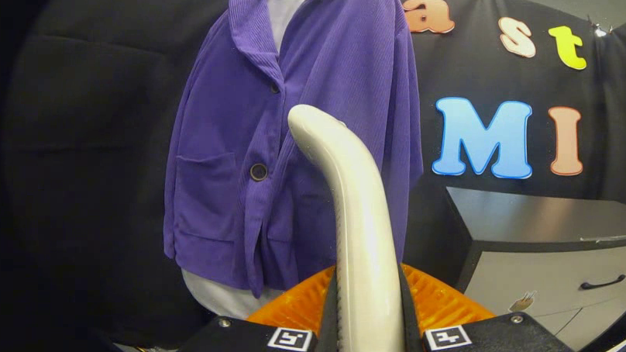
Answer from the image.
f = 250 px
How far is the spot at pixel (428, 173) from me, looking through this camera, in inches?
30 in
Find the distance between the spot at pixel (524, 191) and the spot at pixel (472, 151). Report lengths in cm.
25 cm
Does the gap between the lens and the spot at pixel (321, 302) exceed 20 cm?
no
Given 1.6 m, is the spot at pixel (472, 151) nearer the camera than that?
yes
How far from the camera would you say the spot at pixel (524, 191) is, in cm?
63 cm
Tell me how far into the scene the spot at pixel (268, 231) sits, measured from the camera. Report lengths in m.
0.30 m
